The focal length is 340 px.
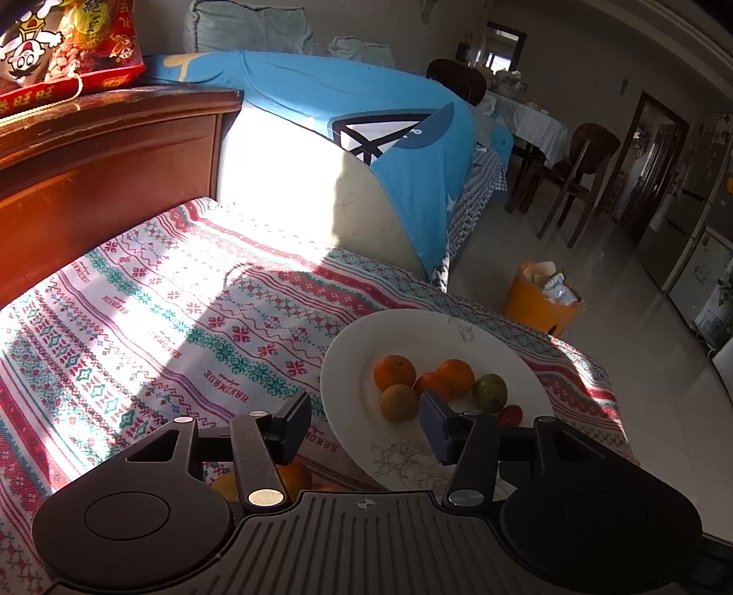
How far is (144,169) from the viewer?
0.30 m

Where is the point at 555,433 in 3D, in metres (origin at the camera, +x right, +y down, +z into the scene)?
(0.054, 0.034, 0.084)

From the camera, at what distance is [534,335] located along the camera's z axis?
380mm

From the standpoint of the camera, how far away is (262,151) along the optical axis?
39.3cm

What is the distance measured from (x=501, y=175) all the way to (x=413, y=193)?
5.371ft

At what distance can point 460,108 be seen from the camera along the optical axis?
30.5 cm

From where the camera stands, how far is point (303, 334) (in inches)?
11.45

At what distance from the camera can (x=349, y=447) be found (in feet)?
0.68

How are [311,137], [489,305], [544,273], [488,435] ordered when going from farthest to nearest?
[489,305]
[544,273]
[311,137]
[488,435]

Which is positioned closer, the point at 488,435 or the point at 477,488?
the point at 477,488

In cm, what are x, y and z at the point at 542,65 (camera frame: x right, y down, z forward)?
(220.3, -317.8, 304.1)

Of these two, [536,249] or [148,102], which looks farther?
[536,249]

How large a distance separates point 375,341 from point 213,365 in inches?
5.46

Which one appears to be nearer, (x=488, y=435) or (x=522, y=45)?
(x=488, y=435)

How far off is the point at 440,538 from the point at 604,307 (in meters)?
1.93

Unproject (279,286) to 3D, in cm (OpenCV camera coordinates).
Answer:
(-8.9, -3.0, 33.4)

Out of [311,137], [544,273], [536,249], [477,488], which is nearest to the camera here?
[477,488]

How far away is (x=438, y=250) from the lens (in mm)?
398

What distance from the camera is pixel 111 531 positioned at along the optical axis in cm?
4.0

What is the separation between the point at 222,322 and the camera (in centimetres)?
27.5

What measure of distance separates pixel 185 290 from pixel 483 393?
0.28 metres

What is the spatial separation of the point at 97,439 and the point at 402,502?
212mm

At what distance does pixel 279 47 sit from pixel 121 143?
59.3 centimetres
